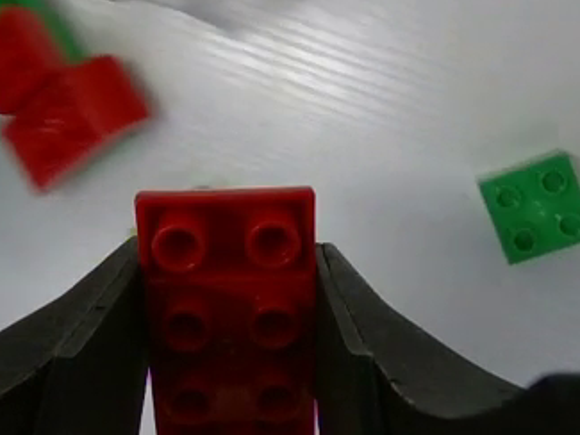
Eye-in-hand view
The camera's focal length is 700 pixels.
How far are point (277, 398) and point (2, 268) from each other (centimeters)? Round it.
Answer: 23 centimetres.
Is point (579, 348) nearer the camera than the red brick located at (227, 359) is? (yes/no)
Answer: No.
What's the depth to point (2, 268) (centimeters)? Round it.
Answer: 32 centimetres.
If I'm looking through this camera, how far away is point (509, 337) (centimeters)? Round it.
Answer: 27 centimetres.
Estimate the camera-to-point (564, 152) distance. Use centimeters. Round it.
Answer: 26 centimetres.
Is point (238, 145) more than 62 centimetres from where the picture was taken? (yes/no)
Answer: No.
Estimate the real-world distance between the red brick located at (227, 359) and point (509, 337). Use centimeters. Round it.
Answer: 17 centimetres.
